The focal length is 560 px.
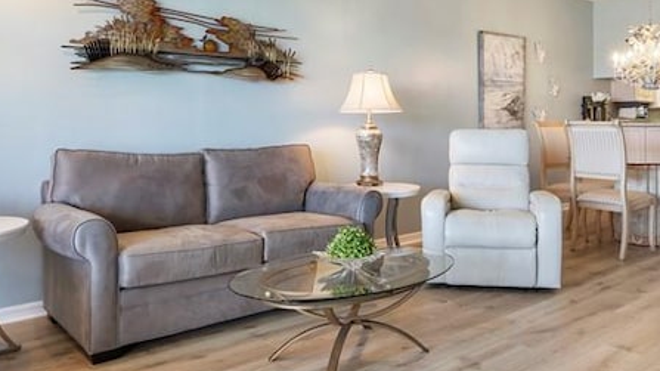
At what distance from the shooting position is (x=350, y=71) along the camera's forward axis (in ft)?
15.1

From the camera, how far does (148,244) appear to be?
9.17 feet

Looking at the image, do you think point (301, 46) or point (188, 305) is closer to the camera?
point (188, 305)

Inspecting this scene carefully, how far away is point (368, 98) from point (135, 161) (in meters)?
1.64

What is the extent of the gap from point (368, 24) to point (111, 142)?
2292 mm

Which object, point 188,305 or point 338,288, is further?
point 188,305

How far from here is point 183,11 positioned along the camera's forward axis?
371cm

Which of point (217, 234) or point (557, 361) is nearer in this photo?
point (557, 361)

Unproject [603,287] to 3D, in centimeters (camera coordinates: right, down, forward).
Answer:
(176, 63, 360)

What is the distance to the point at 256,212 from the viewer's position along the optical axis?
12.0ft

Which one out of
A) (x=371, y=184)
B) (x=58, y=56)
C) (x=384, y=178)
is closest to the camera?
(x=58, y=56)

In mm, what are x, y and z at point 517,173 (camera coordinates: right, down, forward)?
(1336, -103, 3900)

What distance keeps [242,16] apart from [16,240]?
198 cm

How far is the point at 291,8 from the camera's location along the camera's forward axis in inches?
165

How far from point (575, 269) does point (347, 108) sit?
2010 mm

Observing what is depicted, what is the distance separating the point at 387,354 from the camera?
8.93 ft

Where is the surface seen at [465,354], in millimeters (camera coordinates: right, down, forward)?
(641, 756, 2682)

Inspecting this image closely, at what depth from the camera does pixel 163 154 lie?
359 cm

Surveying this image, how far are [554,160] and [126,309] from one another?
4182 millimetres

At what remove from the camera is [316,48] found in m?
4.37

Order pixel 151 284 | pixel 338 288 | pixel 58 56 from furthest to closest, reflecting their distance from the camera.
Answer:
pixel 58 56 > pixel 151 284 > pixel 338 288

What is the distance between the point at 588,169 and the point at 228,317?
310 cm

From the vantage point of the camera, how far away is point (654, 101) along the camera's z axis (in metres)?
6.59
